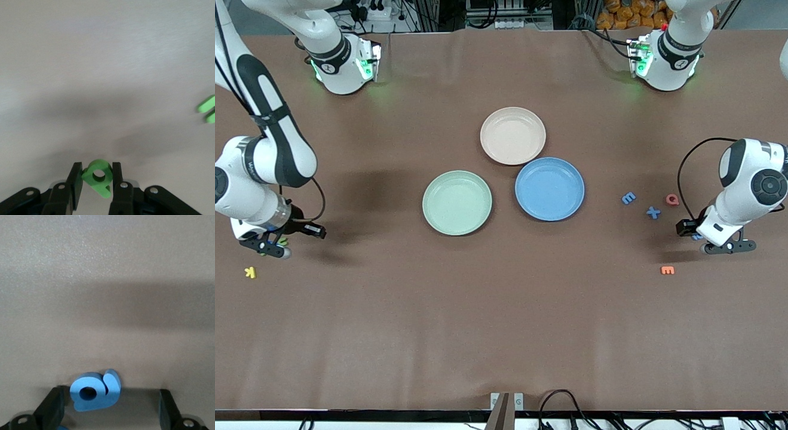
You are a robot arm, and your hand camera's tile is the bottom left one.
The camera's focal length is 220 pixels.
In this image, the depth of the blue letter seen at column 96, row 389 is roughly 14.4 cm.
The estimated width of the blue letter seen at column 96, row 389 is 2.4 cm.
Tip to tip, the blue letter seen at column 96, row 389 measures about 3.5 cm.
